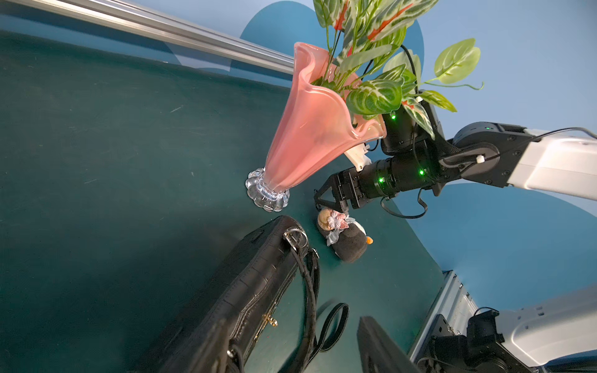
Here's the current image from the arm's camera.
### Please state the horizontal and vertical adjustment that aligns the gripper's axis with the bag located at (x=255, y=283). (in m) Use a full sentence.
Aligning the claw with the bag located at (x=255, y=283) in the gripper frame takes 0.036 m to the left and 0.062 m down.

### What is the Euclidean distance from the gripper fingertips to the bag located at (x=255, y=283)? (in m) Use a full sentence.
The Euclidean distance from the gripper fingertips to the bag located at (x=255, y=283) is 0.098 m.

